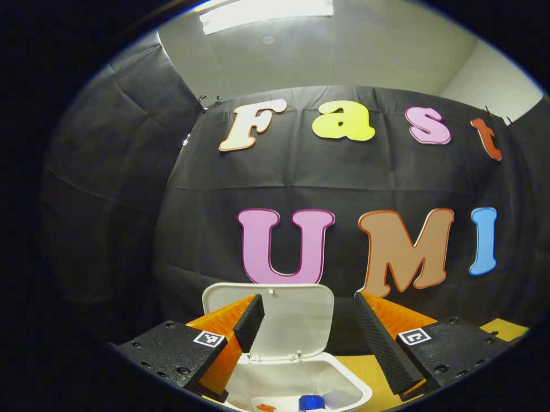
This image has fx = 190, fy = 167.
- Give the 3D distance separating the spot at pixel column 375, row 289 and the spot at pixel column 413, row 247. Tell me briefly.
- About 6.7 in, straight-line.
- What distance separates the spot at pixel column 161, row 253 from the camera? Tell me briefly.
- It's roughly 25.8 in from the lens.
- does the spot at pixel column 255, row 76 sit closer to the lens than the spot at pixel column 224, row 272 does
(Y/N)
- N.
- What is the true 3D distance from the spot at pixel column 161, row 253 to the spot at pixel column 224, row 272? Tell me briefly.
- roughly 13.7 in
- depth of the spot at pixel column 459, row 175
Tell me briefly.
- Maybe 13.7 in.
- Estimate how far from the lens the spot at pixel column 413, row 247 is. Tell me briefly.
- Looks like 14.6 in.
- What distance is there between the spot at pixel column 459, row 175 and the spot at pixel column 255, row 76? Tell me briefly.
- I'd say 82.6 in.
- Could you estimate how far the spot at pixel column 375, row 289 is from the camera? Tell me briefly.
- Roughly 15.4 in.
